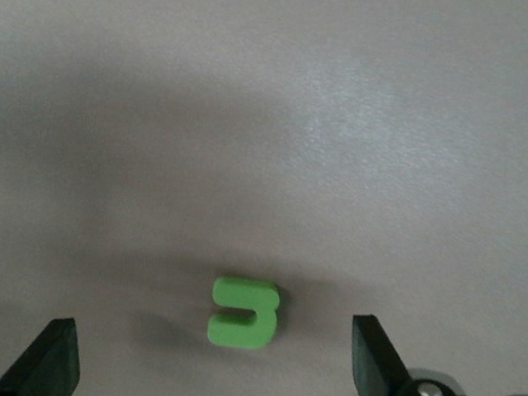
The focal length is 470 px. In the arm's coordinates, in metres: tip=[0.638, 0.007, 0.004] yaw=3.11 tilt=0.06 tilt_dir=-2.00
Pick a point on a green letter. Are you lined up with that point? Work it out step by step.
Green letter: pixel (267, 319)
Where the gripper would land: (216, 321)
Offset right in the picture ≈ 0.019 m
Offset up in the picture ≈ 0.001 m
Picture right, in the arm's axes = (cos(yaw), sin(yaw)) = (cos(3.11), sin(3.11)) = (-1.000, 0.032)
Picture up, in the arm's axes = (-sin(yaw), cos(yaw)) = (-0.032, -1.000)
Move = offset right × picture right + offset up × picture up = 0.019 × (-1.000, 0.032) + 0.001 × (-0.032, -1.000) = (-0.019, 0.000) m
Goal = tip + move = (0.638, 0.007) + (-0.019, 0.000) = (0.619, 0.007) m
Distance to move = √((-0.019)² + 0.000²) = 0.019 m
Lined up (within 0.02 m)? 0.019 < 0.02, so yes
